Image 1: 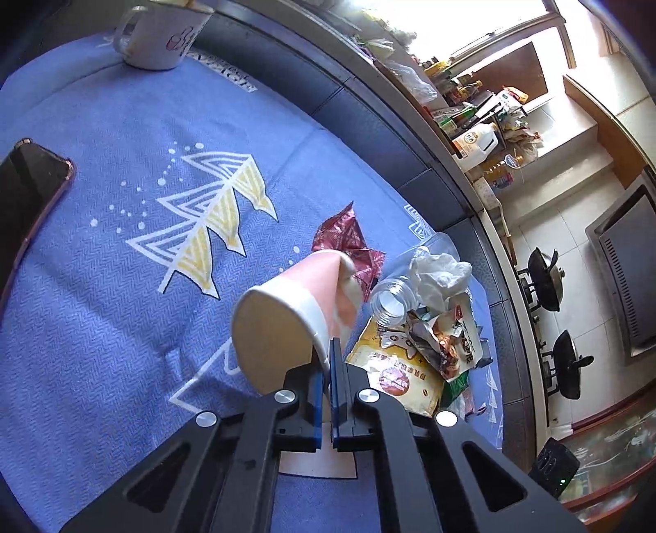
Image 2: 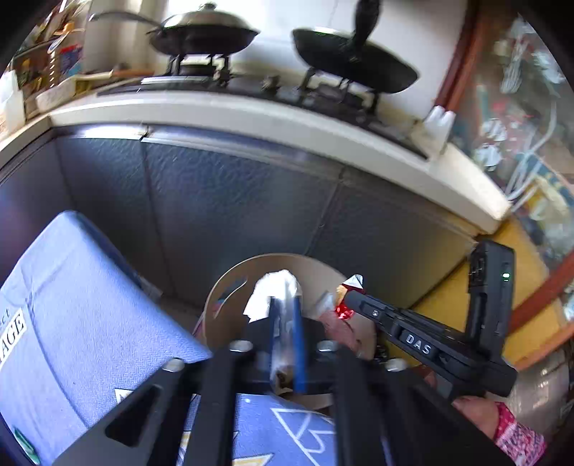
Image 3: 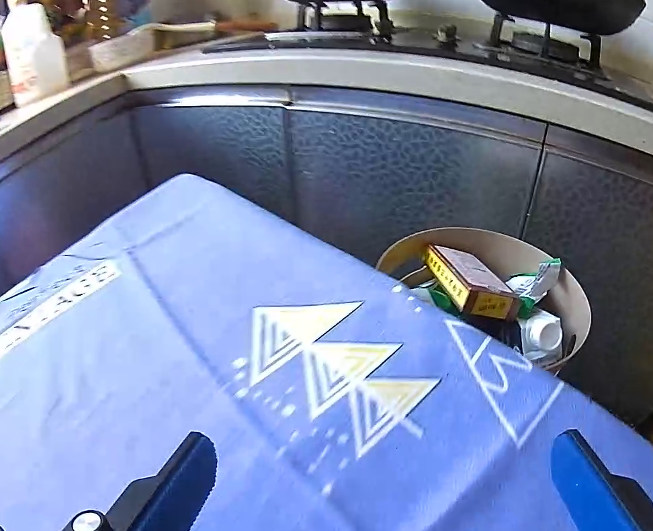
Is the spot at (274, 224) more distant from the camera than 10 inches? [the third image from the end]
No.
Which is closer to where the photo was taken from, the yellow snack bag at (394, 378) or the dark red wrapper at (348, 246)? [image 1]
The yellow snack bag.
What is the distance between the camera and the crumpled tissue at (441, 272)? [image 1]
8.6 inches.
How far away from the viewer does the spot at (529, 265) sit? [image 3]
16.6 inches.
